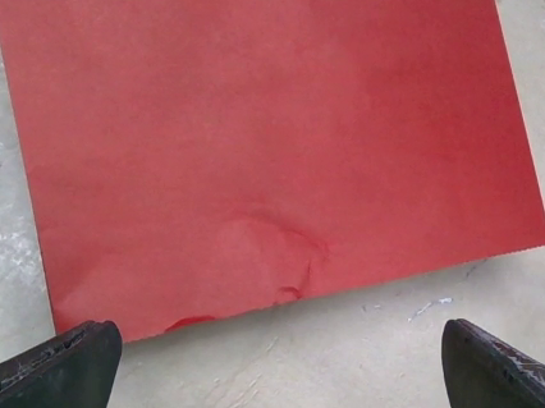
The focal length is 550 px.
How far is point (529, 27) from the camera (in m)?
0.368
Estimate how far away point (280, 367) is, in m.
0.273
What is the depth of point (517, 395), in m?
0.098
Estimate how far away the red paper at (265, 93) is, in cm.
25.8
